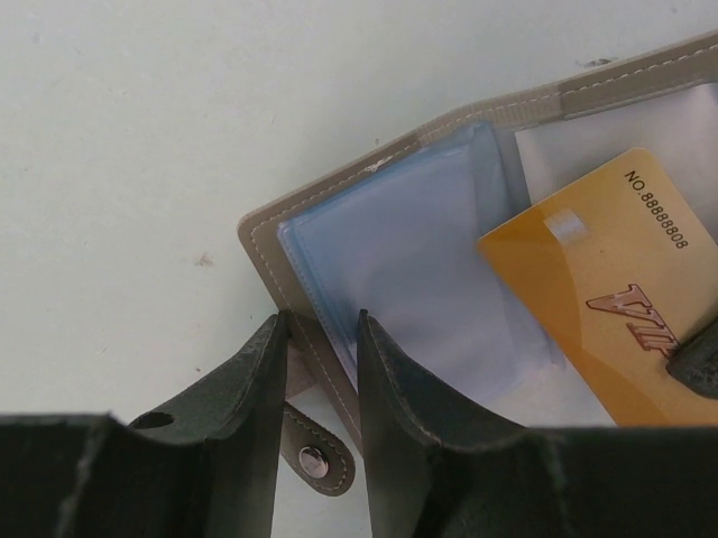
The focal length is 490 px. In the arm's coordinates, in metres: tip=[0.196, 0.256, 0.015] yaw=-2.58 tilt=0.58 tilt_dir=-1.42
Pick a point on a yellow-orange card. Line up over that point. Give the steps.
Yellow-orange card: pixel (607, 257)
Going straight down, the gripper lands at: (320, 323)
Offset right in the image ≈ 0.072 m
Offset up in the image ≈ 0.026 m
Image right, in the arm's axes = (cos(yaw), sin(yaw)) = (cos(-2.58), sin(-2.58)) = (-0.846, -0.533)
Image up, in the arm's axes = (-sin(yaw), cos(yaw)) = (0.533, -0.846)
Move = offset right * image right + offset up * image up = 0.072 * (-0.846, -0.533) + 0.026 * (0.533, -0.846) = (-0.047, -0.060) m
New position = tip + move = (0.196, 0.256) + (-0.047, -0.060) = (0.149, 0.196) m
Distance to move = sqrt((-0.047)^2 + (-0.060)^2) = 0.076 m
Lined up before the move (within 0.02 m)? 0.076 >= 0.02, so no
